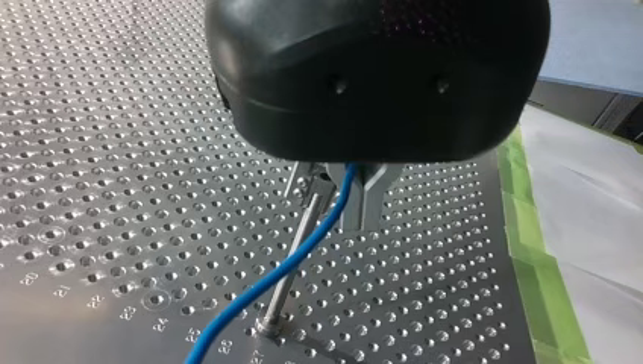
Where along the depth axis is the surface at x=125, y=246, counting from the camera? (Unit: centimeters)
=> Roughly 30.7 centimeters from the viewpoint.
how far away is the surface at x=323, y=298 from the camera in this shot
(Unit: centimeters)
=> 32.4 centimeters, roughly.
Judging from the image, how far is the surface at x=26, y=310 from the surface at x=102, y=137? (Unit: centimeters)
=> That's roughly 17.5 centimeters.
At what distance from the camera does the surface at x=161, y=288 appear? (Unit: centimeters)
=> About 29.1 centimeters.
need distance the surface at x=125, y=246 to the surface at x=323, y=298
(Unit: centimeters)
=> The distance is about 13.8 centimeters.
